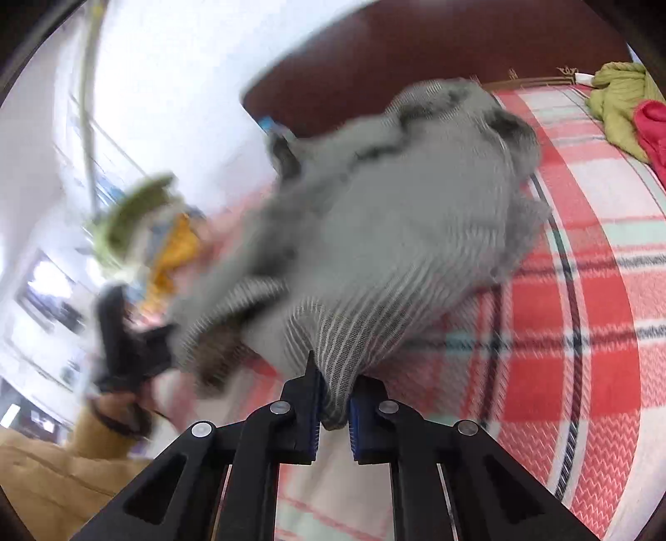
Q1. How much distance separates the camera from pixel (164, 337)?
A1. 20.9 cm

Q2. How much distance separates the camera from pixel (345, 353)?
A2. 10.3 cm

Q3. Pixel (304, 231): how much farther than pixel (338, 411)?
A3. 17.6 cm

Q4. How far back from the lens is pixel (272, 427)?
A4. 6.9 cm

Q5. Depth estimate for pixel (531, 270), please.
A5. 13.3 cm

